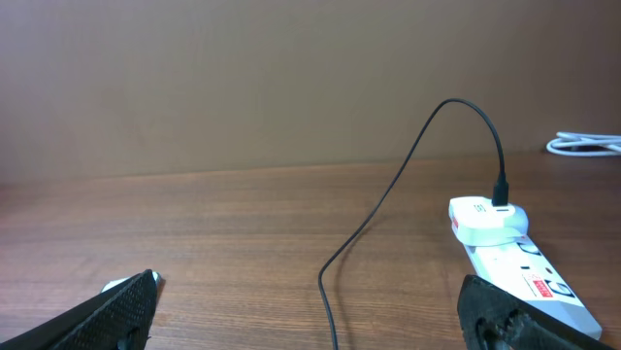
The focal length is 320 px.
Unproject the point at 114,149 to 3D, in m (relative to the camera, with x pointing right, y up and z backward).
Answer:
(-0.433, 0.056, -0.703)

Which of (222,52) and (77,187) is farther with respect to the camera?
(77,187)

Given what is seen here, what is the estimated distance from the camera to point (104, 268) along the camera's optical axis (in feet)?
1.391

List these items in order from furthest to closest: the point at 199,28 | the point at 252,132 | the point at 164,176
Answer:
the point at 164,176 → the point at 252,132 → the point at 199,28

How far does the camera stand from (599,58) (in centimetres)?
49.6

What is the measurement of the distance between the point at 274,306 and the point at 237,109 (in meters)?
0.408

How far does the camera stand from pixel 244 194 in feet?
1.857

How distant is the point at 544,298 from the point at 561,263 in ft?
0.302

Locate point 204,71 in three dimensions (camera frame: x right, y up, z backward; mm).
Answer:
(-196, 195, -596)

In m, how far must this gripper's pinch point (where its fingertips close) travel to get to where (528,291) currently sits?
0.272

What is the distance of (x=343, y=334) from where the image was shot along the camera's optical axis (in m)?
0.287

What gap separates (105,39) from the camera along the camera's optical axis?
1.952 feet

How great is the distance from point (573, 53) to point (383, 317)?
0.522 m

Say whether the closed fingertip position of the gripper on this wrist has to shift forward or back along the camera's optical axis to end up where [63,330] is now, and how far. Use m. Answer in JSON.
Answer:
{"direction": "back", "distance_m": 0.034}

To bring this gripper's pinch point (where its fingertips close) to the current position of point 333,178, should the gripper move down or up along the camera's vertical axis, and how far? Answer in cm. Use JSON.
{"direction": "up", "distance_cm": 2.7}

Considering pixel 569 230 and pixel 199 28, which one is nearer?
pixel 569 230

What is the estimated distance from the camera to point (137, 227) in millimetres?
512

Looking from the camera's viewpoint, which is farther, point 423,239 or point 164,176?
point 164,176

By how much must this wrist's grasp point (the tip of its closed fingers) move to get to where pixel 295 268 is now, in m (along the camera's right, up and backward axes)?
(-0.014, -0.078, -0.281)

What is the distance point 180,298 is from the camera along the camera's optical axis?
0.354 m

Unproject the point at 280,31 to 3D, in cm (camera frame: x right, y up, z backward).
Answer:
(-4.6, 24.8, -54.6)

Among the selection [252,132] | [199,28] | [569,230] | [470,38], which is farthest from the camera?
[252,132]

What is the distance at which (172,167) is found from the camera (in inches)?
27.66

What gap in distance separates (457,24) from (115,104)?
0.667m

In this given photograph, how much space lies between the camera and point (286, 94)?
59.4 centimetres

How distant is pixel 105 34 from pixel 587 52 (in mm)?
836

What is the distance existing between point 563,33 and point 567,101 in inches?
4.42
